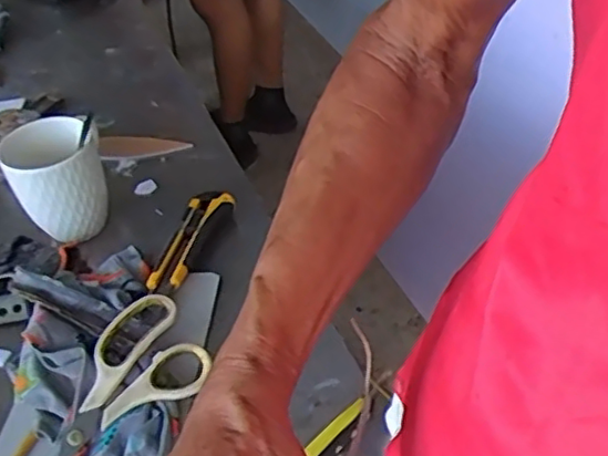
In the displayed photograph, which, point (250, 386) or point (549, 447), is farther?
point (250, 386)

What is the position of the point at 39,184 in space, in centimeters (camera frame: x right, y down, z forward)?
(-23.1, -3.8, 60.1)

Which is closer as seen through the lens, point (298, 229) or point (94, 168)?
point (298, 229)

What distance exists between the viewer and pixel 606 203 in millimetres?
214

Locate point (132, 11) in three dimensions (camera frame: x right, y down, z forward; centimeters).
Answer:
(-27.3, -34.5, 108.9)

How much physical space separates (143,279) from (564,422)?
0.433m

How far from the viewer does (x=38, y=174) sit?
1.948ft

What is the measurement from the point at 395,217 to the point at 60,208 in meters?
0.358

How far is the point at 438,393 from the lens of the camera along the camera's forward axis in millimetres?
297

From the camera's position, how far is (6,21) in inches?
40.37

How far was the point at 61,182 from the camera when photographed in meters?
0.599

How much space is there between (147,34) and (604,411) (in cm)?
93.8

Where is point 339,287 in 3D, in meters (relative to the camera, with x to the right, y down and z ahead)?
(0.019, 0.031, 0.356)

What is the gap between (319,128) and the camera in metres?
0.382

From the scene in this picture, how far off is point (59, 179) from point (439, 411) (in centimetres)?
42.8

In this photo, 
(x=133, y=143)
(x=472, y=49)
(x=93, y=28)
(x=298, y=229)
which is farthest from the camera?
(x=93, y=28)

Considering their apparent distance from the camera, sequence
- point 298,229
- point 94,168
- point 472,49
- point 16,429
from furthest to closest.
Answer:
point 94,168
point 16,429
point 472,49
point 298,229

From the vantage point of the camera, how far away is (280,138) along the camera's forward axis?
6.723 feet

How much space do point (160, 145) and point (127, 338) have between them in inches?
12.18

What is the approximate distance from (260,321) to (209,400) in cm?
4.2

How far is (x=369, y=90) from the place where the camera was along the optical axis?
1.255 ft

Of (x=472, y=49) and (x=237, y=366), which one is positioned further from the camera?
(x=472, y=49)

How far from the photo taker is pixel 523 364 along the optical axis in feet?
0.816
